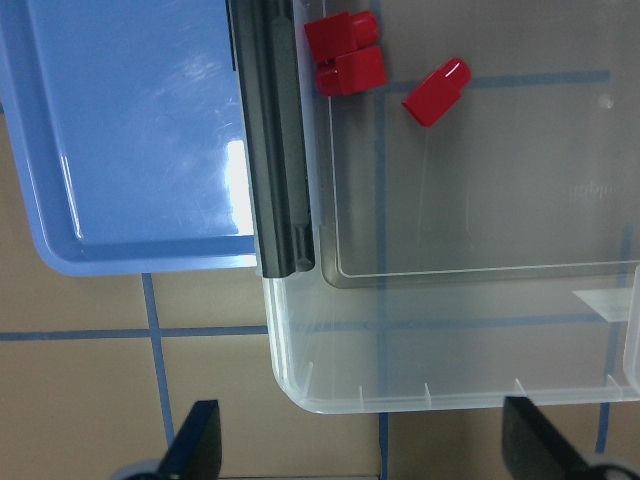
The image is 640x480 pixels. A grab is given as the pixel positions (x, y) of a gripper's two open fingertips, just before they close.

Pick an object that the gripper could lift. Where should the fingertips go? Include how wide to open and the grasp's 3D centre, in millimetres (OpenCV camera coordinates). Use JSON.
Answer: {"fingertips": [[414, 69], [454, 114]], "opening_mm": 53, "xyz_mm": [99, -132, 409]}

